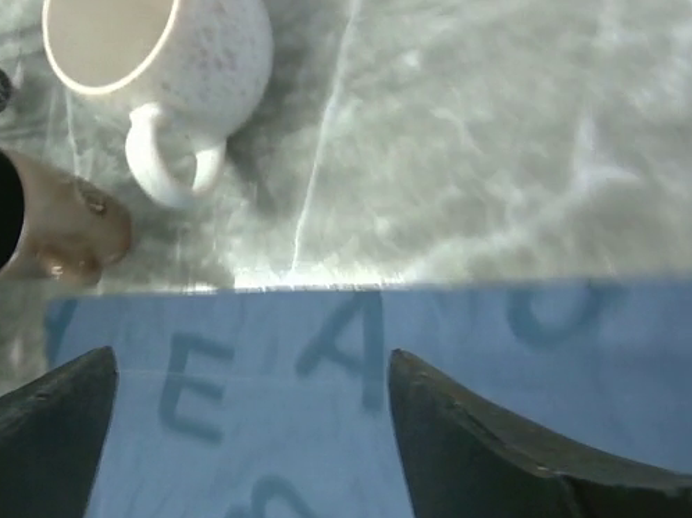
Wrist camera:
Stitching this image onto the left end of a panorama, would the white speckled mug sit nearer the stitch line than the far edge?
no
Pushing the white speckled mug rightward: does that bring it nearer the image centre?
yes
